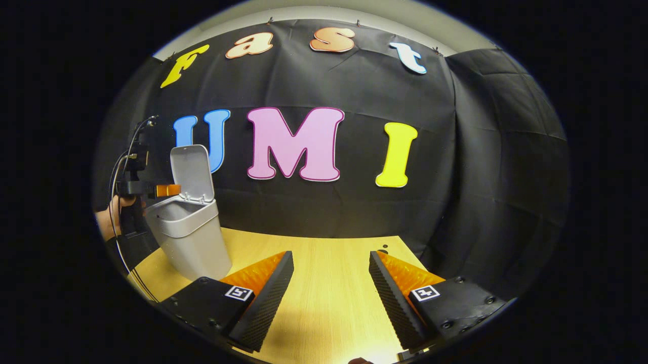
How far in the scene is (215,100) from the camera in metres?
0.475

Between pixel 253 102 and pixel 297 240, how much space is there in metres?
0.683

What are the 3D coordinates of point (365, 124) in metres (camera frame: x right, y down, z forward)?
(0.151, -0.263, 0.556)

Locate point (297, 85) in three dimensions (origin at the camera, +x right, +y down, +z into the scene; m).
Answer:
(-0.107, -0.433, 0.498)

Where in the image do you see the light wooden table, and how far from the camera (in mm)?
(324, 263), 546 mm

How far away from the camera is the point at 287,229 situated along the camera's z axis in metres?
0.691

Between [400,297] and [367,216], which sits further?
[367,216]

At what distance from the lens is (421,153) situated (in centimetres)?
61.3

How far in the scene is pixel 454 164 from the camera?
64.3cm

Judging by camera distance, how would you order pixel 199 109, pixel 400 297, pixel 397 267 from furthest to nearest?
pixel 199 109, pixel 397 267, pixel 400 297

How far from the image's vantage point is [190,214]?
1.292 feet

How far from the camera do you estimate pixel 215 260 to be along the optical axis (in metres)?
0.347

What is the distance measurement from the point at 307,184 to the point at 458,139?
812 mm

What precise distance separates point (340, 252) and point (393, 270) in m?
0.581

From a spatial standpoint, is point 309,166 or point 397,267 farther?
point 309,166

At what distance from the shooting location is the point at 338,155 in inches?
23.02

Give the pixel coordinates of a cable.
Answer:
(114,213)

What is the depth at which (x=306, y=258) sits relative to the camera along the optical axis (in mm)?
565

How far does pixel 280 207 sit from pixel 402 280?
612 mm
